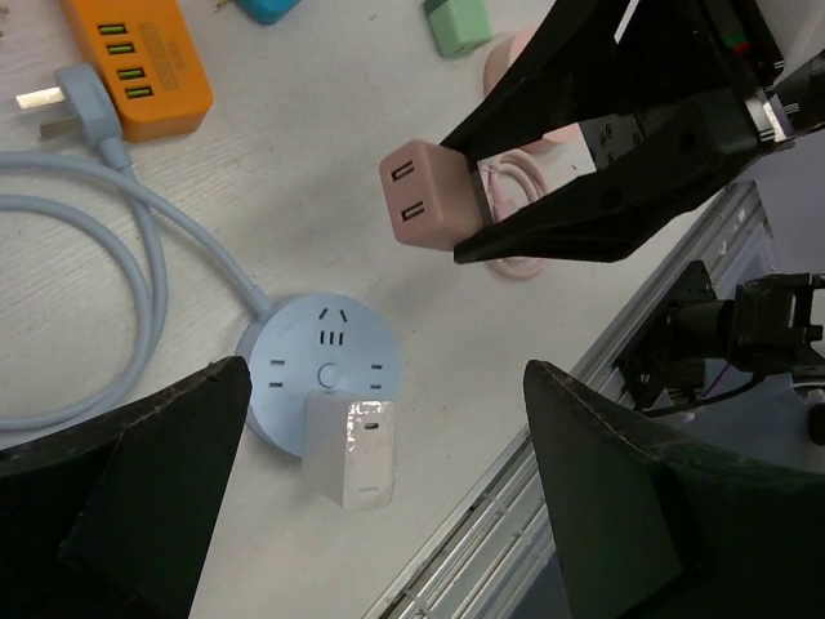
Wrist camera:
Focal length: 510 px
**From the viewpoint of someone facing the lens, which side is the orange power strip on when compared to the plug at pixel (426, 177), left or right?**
Right.

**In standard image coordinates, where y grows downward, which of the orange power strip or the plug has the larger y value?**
The plug.

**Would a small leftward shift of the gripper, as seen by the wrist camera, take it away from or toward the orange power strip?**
Toward.

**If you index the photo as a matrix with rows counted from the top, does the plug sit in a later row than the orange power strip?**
Yes.

